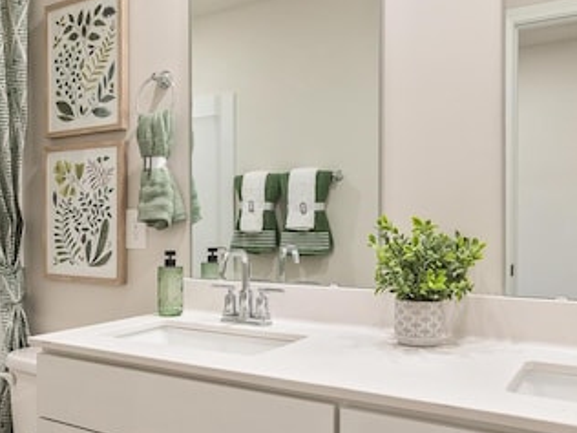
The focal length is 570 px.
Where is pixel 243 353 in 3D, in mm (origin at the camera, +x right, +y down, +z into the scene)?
(-116, 360, 1493)

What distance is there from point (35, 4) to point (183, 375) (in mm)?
1776

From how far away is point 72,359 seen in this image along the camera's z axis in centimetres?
134

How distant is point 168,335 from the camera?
162cm

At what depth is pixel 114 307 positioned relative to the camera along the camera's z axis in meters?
2.02

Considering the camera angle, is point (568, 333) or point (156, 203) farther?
point (156, 203)

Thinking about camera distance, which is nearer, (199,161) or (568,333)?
(568,333)

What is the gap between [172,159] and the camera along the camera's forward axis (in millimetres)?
1880

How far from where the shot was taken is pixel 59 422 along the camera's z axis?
135 cm

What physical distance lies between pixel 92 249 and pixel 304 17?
109 cm

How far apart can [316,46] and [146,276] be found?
3.08 feet

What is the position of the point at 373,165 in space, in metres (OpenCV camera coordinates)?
(0.23, -0.14, 1.53)

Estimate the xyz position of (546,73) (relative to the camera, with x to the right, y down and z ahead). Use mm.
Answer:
(597, -327, 1321)

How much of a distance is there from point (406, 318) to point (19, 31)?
1789 millimetres

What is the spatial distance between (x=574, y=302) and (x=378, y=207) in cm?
52

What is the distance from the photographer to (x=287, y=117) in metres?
1.68

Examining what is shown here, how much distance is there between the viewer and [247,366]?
1.09 m

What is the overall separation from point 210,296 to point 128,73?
824mm

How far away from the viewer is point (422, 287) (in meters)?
1.25

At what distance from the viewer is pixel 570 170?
1.30m

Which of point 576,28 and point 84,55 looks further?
point 84,55

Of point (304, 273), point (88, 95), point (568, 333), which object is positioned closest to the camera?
point (568, 333)

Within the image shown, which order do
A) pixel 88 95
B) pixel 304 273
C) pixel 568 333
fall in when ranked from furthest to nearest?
1. pixel 88 95
2. pixel 304 273
3. pixel 568 333
